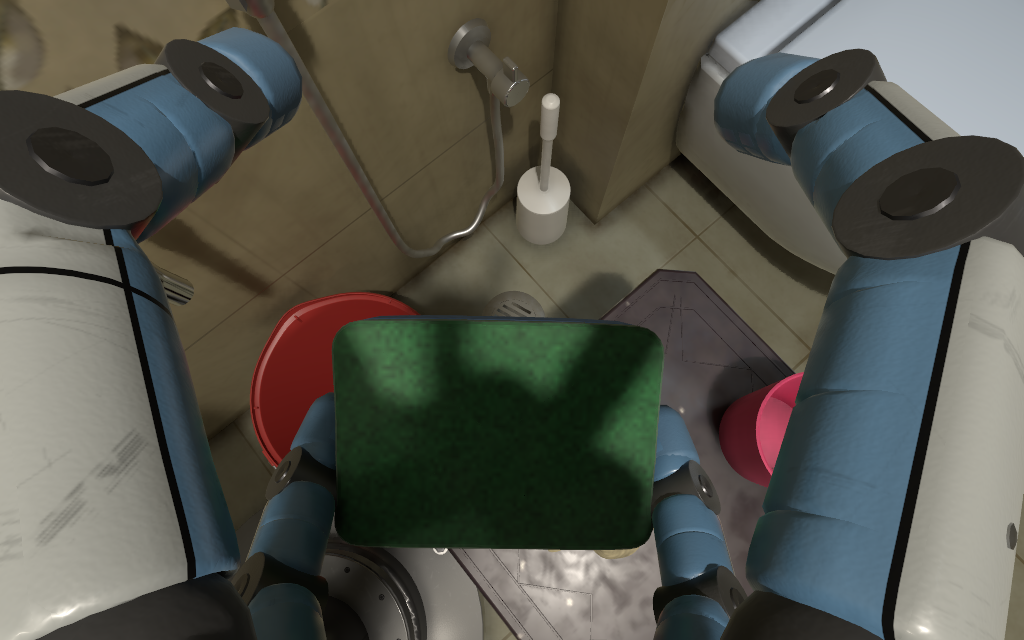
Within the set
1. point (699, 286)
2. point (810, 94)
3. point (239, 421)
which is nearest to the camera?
point (810, 94)

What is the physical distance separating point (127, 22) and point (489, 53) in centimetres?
34.4

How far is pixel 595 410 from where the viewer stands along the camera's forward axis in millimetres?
149

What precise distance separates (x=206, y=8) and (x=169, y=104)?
40.5cm

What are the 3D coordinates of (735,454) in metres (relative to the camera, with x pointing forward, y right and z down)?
(0.503, 0.211, 0.127)

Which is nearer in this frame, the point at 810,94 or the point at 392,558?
the point at 810,94

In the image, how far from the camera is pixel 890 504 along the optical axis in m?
0.04

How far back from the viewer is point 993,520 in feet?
0.14

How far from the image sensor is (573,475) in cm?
15.0

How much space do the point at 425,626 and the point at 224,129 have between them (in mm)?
931

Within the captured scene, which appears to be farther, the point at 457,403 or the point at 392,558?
the point at 392,558

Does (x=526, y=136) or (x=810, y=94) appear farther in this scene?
(x=526, y=136)

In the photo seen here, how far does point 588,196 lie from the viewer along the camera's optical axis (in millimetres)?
986

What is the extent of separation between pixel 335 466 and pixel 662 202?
101.4cm

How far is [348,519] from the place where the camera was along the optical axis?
0.491 feet

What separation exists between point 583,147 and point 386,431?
802mm

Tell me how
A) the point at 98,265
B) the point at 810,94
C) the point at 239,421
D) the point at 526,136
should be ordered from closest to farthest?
the point at 98,265 < the point at 810,94 < the point at 526,136 < the point at 239,421

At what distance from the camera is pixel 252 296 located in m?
0.71

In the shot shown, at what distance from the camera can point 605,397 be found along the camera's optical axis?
149mm

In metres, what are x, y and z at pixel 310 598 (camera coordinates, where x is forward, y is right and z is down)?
(0.118, -0.045, 0.062)

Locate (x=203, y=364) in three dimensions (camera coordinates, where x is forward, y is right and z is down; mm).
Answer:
(757, -439, 63)

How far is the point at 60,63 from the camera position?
34.6cm

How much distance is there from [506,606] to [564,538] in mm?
428
